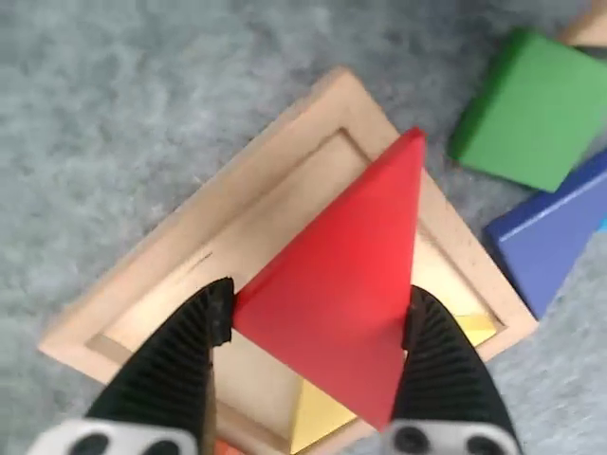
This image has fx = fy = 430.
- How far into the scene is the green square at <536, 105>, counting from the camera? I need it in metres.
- Approximately 0.137 m
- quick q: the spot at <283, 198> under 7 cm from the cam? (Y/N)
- N
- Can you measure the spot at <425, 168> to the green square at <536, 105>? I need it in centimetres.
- Approximately 3.9 cm
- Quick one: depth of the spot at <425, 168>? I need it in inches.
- Approximately 6.0 in
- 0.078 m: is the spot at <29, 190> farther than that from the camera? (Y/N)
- Y
